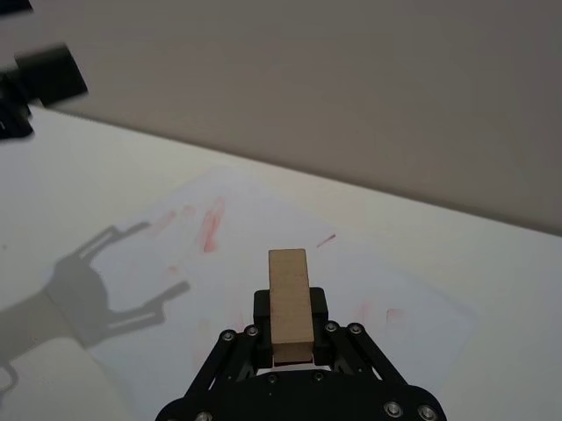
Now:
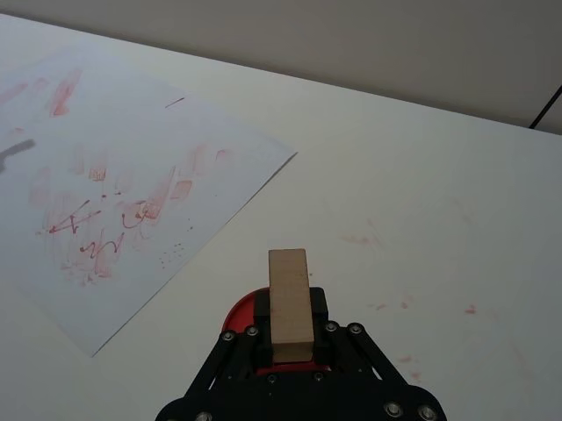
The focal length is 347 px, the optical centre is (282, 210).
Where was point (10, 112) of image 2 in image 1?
[163, 246]
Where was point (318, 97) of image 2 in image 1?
[485, 240]
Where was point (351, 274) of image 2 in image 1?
out of view
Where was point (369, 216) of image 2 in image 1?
out of view
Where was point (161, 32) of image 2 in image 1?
[300, 155]
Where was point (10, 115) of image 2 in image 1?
[162, 249]
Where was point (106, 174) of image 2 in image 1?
hidden
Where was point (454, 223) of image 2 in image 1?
out of view
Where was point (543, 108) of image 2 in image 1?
out of view
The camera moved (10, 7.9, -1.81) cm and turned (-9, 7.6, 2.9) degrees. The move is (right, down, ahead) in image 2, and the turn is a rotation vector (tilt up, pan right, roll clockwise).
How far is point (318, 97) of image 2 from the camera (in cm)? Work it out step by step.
Same point in image 1: (485, 240)
Lens distortion: small
Without the rotation = (485, 240) rotated by (9, -7.6, -2.9) degrees = (427, 177)
Parallax in x = 427 - 318 = 109 px
Pixels from centre = 427 - 282 = 145 px
Depth = (focal length · move right - pixels from centre · move ahead) / parallax = (347 · 10 - 145 · (-1.81)) / 109 = (3470 - (-262.45)) / 109 = 3732.45 / 109 = 34.2 cm
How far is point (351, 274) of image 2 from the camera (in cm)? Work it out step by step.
Same point in image 1: out of view, so can't triangulate
Depth ≈ 24.5 cm
